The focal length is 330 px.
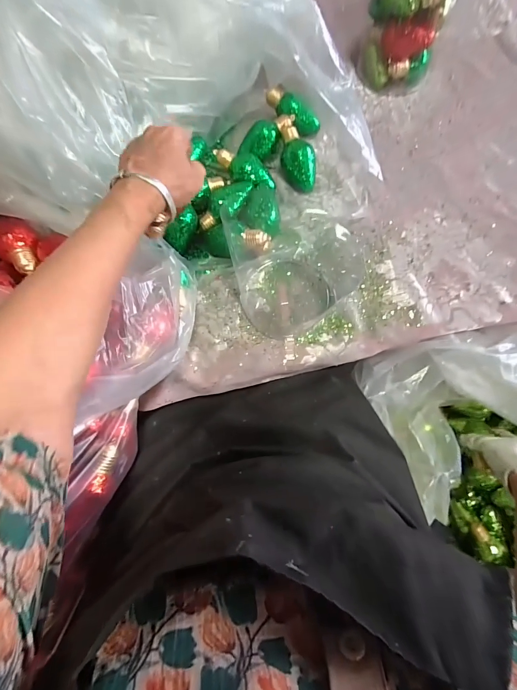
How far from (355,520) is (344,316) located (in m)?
0.305

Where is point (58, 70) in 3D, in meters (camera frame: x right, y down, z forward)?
(-0.195, -0.267, 0.319)

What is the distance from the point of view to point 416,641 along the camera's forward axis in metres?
0.148

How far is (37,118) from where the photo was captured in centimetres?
34.6

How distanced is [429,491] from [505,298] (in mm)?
290

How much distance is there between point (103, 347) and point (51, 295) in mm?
117

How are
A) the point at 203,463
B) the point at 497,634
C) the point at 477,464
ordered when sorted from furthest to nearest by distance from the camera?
the point at 477,464 → the point at 203,463 → the point at 497,634

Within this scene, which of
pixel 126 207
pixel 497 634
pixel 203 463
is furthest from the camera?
pixel 203 463

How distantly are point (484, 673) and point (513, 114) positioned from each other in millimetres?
749

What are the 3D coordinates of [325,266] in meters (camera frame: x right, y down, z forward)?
(0.100, -0.116, 0.483)

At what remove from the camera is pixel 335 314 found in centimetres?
46.2

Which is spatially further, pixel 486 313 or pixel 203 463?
pixel 486 313

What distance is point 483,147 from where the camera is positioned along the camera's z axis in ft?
1.766

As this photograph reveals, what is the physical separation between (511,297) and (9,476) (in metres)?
0.574

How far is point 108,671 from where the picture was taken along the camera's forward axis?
14.0 cm

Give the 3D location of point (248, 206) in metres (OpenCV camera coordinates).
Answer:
(-0.014, -0.201, 0.475)

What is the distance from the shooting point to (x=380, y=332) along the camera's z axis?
1.482 feet

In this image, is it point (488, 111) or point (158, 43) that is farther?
point (488, 111)

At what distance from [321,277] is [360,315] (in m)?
0.078

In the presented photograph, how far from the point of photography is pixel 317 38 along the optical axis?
421 millimetres

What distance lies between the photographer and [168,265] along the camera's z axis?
0.361m

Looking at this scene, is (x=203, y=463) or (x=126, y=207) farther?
(x=203, y=463)

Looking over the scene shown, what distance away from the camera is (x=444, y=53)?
1.947ft
